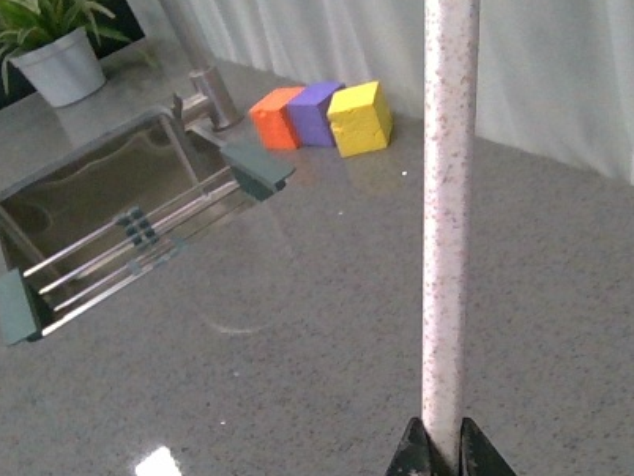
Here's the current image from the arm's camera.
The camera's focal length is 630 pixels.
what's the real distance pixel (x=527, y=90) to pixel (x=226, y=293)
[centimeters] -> about 35.6cm
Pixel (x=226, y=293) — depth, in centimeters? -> about 64.1cm
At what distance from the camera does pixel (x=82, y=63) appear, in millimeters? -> about 1464mm
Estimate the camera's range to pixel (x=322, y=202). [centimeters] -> about 71.9cm
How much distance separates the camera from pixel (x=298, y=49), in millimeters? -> about 1018mm
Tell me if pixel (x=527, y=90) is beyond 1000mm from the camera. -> no
